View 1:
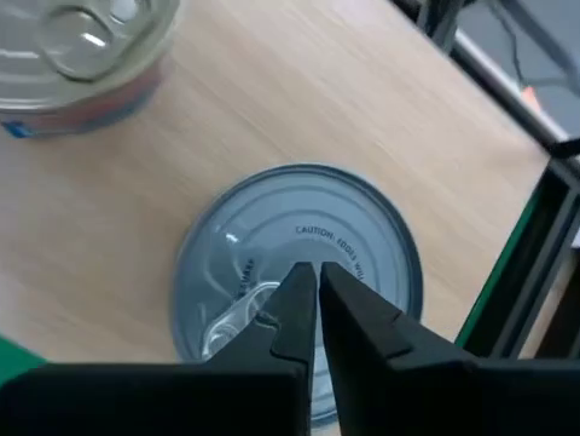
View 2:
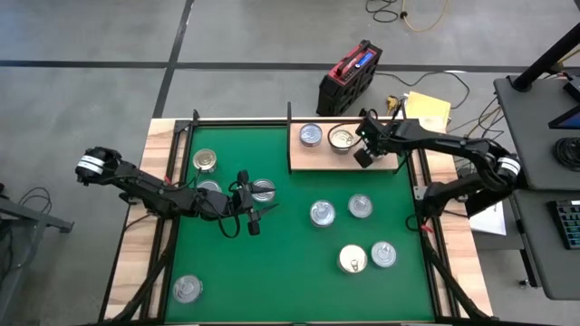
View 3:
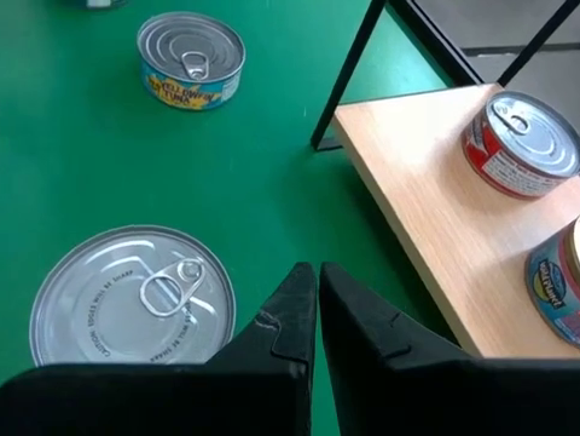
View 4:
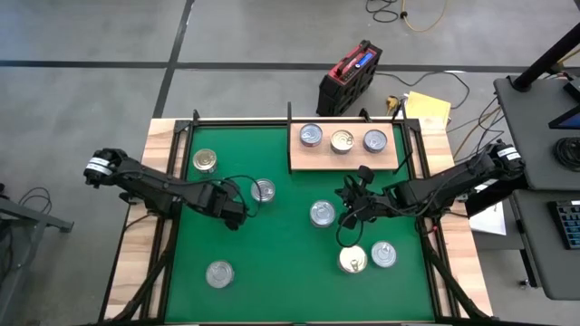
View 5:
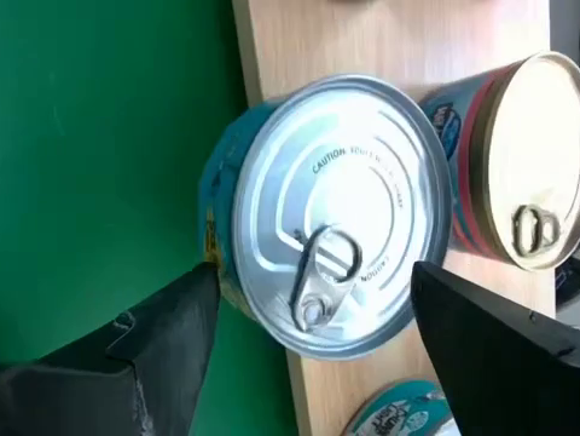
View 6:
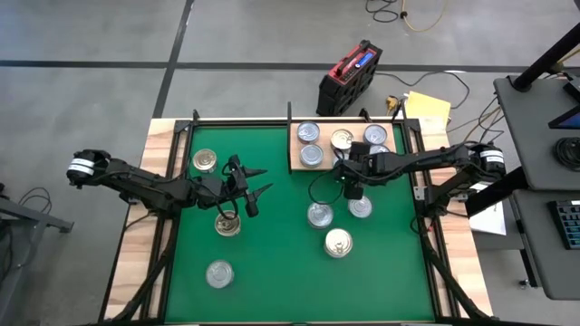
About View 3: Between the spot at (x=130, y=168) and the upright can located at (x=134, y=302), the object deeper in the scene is the spot at (x=130, y=168).
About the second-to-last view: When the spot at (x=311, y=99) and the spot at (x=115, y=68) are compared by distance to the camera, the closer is the spot at (x=311, y=99).
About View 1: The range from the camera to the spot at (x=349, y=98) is 0.167 m.
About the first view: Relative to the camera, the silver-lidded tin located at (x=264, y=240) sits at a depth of 0.151 m.
